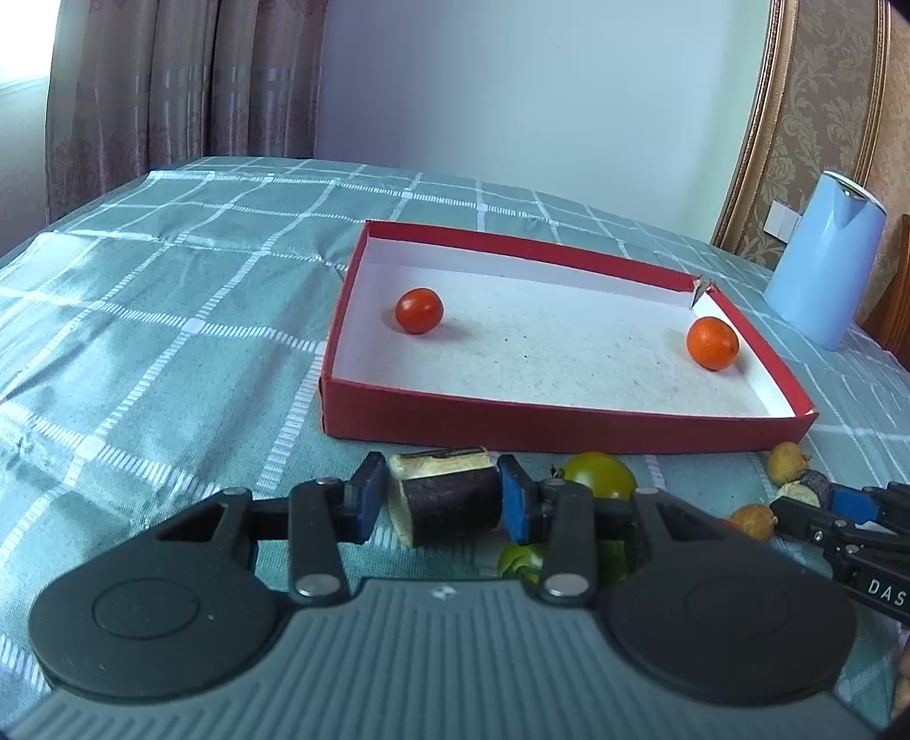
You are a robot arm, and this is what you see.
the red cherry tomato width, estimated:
2.8 centimeters
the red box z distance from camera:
26.1 centimeters
